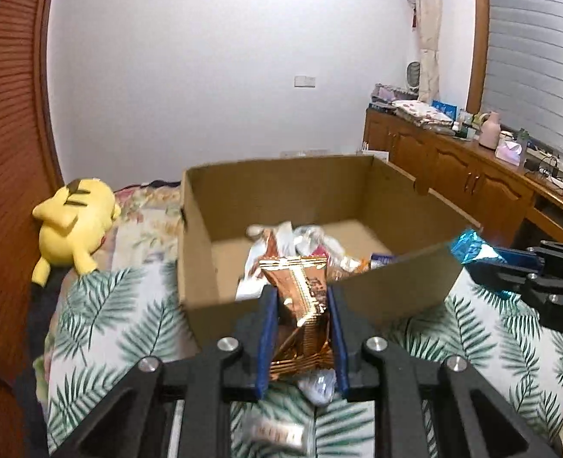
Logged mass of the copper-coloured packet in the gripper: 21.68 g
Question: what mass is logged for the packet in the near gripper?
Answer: The logged mass is 21.68 g.

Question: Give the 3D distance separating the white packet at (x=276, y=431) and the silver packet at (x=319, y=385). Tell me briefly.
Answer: Around 60 mm.

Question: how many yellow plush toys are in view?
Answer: There is one yellow plush toy.

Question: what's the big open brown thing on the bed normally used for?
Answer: It's a cardboard box, normally used for storing or shipping things.

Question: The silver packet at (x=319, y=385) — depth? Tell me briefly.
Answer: It's 211 mm away.

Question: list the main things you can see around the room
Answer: There's an open cardboard box with packets in it, a shiny copper-coloured packet in the gripper, a yellow plush toy, a leaf-print sheet, wooden cabinets with items on top, and a second gripper holding a blue packet.

